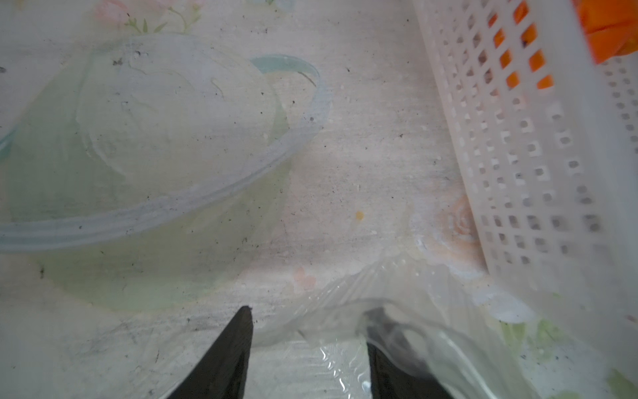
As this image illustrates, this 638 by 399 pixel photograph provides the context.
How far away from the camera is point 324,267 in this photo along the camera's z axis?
0.16 meters

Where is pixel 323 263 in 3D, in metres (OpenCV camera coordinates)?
(0.008, 0.047, 0.160)

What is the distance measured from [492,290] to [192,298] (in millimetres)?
214

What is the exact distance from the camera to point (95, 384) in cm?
14.1

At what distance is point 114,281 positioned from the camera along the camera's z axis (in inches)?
5.89

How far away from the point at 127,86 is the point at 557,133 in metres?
0.27

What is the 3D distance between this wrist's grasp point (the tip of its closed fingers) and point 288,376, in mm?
85

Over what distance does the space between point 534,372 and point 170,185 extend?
0.948 feet

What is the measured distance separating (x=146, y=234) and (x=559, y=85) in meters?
0.24

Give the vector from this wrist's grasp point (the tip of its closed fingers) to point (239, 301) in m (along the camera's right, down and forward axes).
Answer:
(-0.050, 0.019, 0.058)

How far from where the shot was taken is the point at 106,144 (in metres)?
0.16

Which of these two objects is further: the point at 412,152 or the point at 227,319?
the point at 412,152

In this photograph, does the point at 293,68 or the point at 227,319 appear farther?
the point at 293,68

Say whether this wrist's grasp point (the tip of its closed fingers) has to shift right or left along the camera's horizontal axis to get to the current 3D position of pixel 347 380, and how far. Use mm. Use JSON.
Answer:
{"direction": "right", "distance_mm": 24}

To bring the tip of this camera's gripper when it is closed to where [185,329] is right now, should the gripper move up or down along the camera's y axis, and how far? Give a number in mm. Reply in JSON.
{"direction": "down", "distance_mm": 34}

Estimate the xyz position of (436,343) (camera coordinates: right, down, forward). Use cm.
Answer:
(8.8, 9.9, 15.8)

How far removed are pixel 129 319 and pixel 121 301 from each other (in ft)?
0.04

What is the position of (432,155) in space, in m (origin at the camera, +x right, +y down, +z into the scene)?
(0.094, -0.028, 0.176)

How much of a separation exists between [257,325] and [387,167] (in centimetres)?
14.1

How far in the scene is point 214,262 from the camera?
0.15 meters

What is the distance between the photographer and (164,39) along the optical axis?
6.93 inches

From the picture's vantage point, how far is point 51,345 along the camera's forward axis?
14.2 centimetres

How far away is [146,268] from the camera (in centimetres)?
15.2

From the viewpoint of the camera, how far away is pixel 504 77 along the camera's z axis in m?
0.12
